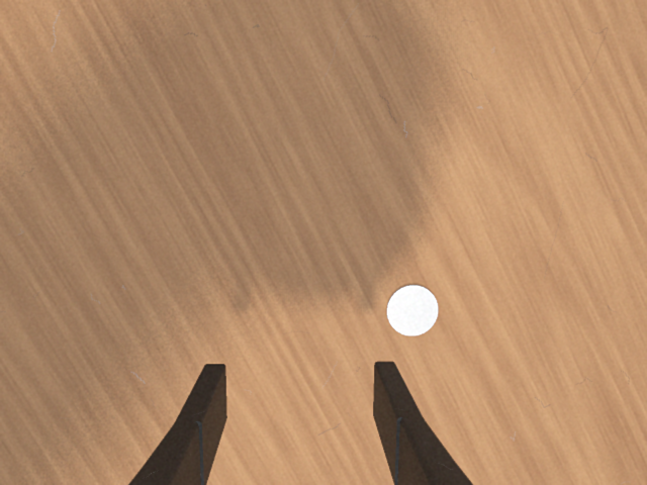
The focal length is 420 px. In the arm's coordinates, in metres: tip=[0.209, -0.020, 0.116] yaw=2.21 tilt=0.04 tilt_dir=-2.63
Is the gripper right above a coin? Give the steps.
Coin: pixel (411, 310)
Going straight down, the gripper lands at: (300, 332)
Gap right in the image ~ 0.051 m
Gap up in the image ~ 0.010 m
Image right, in the arm's axes = (cos(yaw), sin(yaw)) = (cos(2.21), sin(2.21)) = (-0.597, 0.803)
Image up, in the arm's axes = (-sin(yaw), cos(yaw)) = (-0.803, -0.597)
Move = gap right * image right + gap up * image up = 0.051 * (-0.597, 0.803) + 0.010 * (-0.803, -0.597) = (-0.038, 0.035) m
Target = tip + move = (0.209, -0.020) + (-0.038, 0.035) = (0.171, 0.015) m
Distance to move = sqrt((-0.038)**2 + 0.035**2) = 0.052 m
Lined up (within 0.02 m)? 0.052 >= 0.02, so no
